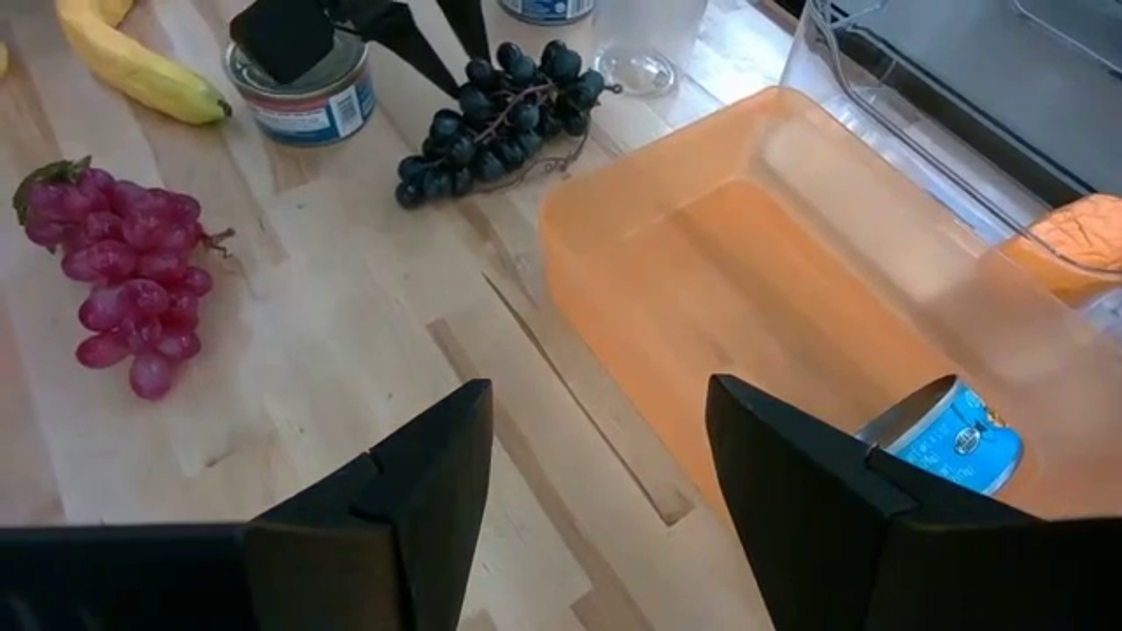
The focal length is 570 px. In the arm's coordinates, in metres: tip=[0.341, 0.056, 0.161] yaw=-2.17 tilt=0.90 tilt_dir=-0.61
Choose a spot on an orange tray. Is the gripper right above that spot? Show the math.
Orange tray: at (758, 260)
Spot straight below the gripper: (575, 548)
Offset right in the image ≈ 0.114 m
Offset up in the image ≈ 0.166 m
Image right, in the arm's axes = (cos(yaw), sin(yaw)) = (cos(-2.17), sin(-2.17)) = (-0.564, -0.826)
Image up, in the arm's axes = (-sin(yaw), cos(yaw)) = (0.826, -0.564)
Move = offset right × image right + offset up × image up = 0.114 × (-0.564, -0.826) + 0.166 × (0.826, -0.564) = (0.073, -0.188) m
New position = tip + move = (0.341, 0.056) + (0.073, -0.188) = (0.414, -0.132) m
Length of the move = √(0.073² + (-0.188)²) = 0.202 m
Lined up (within 0.02 m)? 0.202 ≥ 0.02, so no
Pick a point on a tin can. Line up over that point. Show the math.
Tin can: at (312, 111)
Spot straight below the gripper: (575, 548)
Offset right in the image ≈ -0.159 m
Offset up in the image ≈ 0.243 m
Image right, in the arm's axes = (cos(yaw), sin(yaw)) = (cos(-2.17), sin(-2.17)) = (-0.564, -0.826)
Image up, in the arm's axes = (-sin(yaw), cos(yaw)) = (0.826, -0.564)
Move = offset right × image right + offset up × image up = -0.159 × (-0.564, -0.826) + 0.243 × (0.826, -0.564) = (0.290, -0.006) m
New position = tip + move = (0.341, 0.056) + (0.290, -0.006) = (0.631, 0.050) m
Length of the move = √(0.290² + (-0.006)²) = 0.290 m
Lined up to begin with (within 0.02 m)? 0.290 ≥ 0.02, so no
